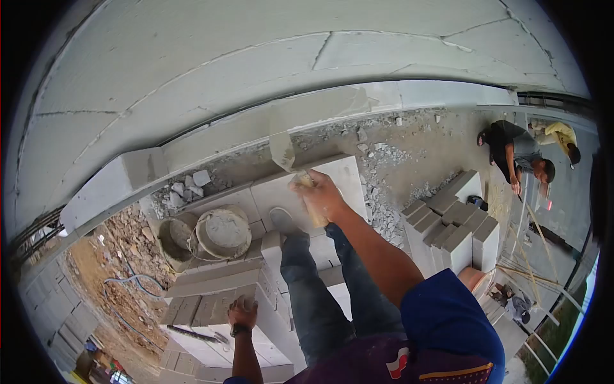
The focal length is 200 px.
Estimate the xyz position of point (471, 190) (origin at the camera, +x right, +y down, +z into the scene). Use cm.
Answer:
(135.8, -4.1, 119.9)

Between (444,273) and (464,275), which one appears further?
(464,275)

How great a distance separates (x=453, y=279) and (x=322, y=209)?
292 millimetres

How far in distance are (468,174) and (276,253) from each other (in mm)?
1678

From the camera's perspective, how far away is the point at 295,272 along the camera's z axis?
741 mm

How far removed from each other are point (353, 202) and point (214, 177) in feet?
2.882

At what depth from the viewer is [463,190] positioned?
1.233m

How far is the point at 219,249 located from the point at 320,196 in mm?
806

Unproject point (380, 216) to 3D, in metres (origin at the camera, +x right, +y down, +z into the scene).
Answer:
(0.531, 0.152, 1.346)

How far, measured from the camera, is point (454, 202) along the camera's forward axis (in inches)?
46.07

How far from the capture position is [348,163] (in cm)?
105.8

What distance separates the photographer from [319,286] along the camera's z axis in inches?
27.12

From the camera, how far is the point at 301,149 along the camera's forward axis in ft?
3.909

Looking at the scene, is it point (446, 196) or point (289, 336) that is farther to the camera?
point (446, 196)

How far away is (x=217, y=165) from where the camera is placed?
3.700 feet

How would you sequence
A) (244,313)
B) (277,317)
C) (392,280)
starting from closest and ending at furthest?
(392,280) < (244,313) < (277,317)

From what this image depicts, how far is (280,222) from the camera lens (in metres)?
1.074

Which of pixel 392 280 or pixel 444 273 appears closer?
pixel 444 273

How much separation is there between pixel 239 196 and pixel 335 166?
555 millimetres

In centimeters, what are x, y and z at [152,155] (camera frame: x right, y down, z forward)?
(-49.9, -12.8, 47.8)

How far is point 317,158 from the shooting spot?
1233 mm

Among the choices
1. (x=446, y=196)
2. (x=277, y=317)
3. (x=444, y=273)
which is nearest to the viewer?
(x=444, y=273)

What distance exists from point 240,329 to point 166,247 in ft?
2.298
